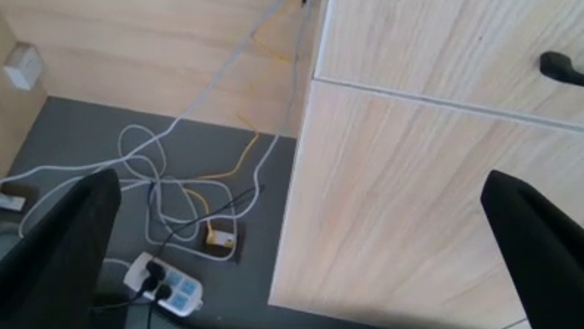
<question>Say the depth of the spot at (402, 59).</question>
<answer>36.7 cm</answer>
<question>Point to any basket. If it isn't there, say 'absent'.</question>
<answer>absent</answer>
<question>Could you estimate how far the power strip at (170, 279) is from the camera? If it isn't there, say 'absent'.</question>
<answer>95.7 cm</answer>
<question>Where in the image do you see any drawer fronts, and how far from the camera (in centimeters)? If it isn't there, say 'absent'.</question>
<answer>(461, 150), 44.5 cm</answer>
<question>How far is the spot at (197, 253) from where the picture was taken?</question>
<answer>100.1 cm</answer>
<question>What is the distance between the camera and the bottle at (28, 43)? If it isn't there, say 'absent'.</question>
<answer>absent</answer>
